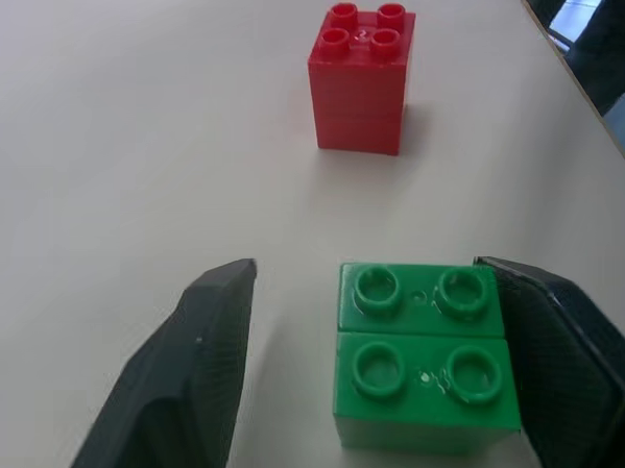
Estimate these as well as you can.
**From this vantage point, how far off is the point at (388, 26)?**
~0.139m

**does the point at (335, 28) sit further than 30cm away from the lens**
no

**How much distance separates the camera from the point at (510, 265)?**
~0.093m

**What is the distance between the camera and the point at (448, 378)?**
~0.072m

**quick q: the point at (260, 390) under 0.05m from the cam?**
no

